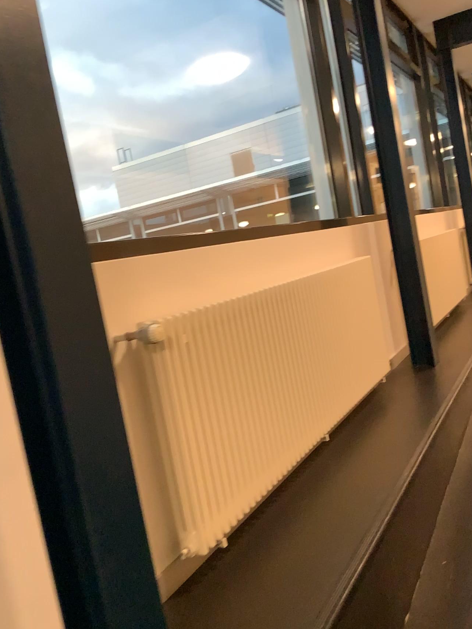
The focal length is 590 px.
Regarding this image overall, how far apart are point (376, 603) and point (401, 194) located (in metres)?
2.90

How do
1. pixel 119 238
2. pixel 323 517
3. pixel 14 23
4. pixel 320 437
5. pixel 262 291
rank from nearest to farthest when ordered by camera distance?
pixel 14 23 < pixel 119 238 < pixel 323 517 < pixel 262 291 < pixel 320 437

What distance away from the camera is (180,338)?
6.16 feet

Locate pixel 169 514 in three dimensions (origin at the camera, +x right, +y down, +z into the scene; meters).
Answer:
(-0.21, 0.62, 1.84)

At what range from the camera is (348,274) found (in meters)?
3.32

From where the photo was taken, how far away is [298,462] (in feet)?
8.71

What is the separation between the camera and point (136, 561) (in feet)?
4.23

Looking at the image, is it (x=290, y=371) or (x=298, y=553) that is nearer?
(x=298, y=553)

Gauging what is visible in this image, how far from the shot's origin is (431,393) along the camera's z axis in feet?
11.4

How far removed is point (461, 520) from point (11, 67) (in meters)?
2.46

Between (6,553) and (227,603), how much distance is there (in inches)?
26.3

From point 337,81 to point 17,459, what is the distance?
3410mm

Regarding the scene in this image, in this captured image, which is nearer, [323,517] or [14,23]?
[14,23]

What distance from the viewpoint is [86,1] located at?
13.6ft

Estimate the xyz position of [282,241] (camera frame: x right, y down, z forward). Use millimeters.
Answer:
(229, -361, 2888)

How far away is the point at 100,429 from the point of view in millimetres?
1250

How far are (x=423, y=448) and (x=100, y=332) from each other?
1.94 m

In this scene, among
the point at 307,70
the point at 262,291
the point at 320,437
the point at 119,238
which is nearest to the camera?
the point at 119,238

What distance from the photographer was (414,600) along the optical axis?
2176 mm

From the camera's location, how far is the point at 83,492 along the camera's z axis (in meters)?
1.25

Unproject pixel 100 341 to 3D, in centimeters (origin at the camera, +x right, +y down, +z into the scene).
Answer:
(-29, 6, 127)

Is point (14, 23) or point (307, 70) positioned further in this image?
point (307, 70)

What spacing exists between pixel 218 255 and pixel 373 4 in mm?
2665
